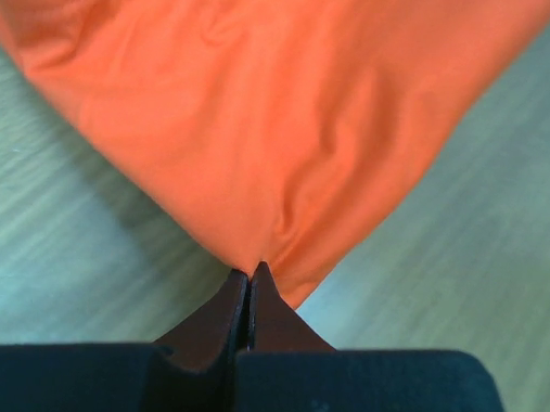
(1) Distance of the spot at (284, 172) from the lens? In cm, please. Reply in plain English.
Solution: The spot at (284, 172) sits 17.0 cm from the camera.
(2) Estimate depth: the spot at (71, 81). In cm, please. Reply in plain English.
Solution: The spot at (71, 81) sits 17.0 cm from the camera.
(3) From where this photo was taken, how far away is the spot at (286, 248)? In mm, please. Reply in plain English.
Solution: The depth of the spot at (286, 248) is 157 mm.
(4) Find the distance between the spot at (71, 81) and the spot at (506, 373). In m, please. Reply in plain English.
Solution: As the crow flies, the spot at (71, 81) to the spot at (506, 373) is 0.271 m.
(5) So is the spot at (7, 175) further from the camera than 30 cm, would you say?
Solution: Nope.
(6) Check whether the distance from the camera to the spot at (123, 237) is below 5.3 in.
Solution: Nope.
